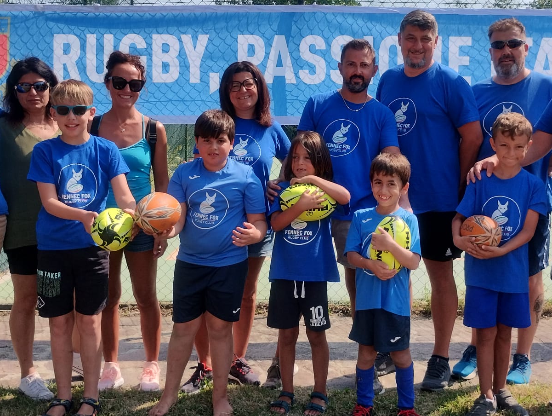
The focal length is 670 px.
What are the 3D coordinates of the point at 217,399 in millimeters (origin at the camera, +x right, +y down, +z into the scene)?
(-315, 1039, 3767)

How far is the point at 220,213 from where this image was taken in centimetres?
361

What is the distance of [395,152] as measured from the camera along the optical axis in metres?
3.60

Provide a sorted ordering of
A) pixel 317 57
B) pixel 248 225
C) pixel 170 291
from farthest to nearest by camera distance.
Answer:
pixel 170 291, pixel 317 57, pixel 248 225

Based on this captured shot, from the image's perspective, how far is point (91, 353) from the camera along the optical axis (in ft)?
12.2

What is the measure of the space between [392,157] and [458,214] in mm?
551

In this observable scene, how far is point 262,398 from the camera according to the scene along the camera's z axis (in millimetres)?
4001

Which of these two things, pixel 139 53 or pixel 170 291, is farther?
pixel 170 291

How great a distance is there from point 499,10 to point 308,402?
3.55 metres

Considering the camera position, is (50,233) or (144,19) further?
(144,19)

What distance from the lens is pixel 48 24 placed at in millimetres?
5570

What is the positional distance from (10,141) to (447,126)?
2532 millimetres

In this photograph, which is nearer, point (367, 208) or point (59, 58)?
point (367, 208)

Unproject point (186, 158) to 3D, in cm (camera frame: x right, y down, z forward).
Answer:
(-132, -73, 997)

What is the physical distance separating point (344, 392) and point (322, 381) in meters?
0.34

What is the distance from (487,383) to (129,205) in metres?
2.16

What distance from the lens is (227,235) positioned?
3609 mm

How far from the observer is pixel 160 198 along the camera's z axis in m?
3.48

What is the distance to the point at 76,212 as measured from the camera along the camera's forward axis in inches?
137

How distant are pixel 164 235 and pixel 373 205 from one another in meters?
1.15

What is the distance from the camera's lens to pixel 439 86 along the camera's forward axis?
3.94m

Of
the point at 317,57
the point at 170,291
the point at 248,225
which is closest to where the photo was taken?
the point at 248,225

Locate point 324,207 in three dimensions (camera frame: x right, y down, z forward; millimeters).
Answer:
(253, -3, 3504)
